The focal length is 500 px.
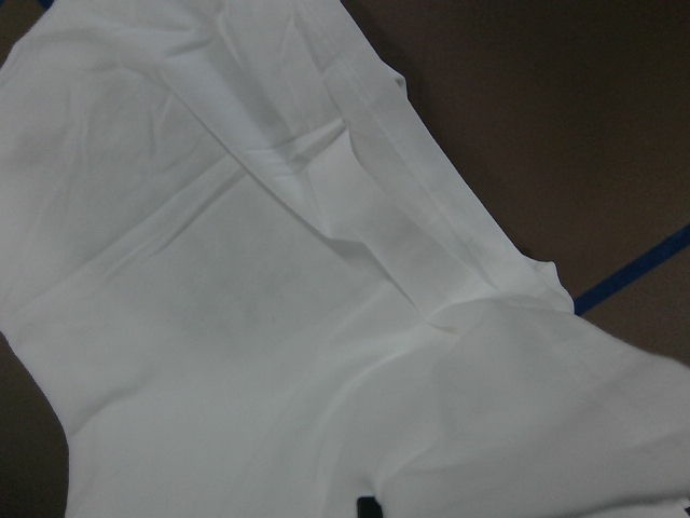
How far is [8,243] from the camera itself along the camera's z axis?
0.37 meters

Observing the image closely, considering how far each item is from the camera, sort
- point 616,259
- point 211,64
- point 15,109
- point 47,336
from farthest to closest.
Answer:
1. point 47,336
2. point 15,109
3. point 211,64
4. point 616,259

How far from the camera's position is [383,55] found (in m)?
0.29

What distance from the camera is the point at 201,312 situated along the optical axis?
0.35 m

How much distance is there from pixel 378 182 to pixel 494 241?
7.8 centimetres

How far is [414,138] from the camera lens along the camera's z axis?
0.979 ft

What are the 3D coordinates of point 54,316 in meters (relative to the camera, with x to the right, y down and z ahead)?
(-0.221, 0.045, 0.377)

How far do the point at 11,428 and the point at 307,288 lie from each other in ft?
0.94

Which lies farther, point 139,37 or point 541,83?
point 139,37

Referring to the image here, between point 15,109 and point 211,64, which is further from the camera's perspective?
point 15,109

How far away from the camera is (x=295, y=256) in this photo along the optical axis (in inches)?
12.89

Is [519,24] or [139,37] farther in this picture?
[139,37]

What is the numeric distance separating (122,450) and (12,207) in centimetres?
19.8

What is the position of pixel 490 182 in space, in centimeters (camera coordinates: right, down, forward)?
(8.5, -4.4, 29.5)

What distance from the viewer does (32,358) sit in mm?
387

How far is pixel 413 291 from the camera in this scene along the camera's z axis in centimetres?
31.3

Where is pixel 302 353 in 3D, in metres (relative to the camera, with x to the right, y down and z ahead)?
(-0.030, 0.065, 0.339)

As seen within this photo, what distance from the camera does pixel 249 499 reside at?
0.34m

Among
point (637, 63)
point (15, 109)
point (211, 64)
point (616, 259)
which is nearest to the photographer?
point (637, 63)

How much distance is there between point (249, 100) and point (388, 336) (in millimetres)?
173

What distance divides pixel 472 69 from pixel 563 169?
7.8 cm

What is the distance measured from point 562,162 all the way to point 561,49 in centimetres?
6.2

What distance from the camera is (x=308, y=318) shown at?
0.33 meters
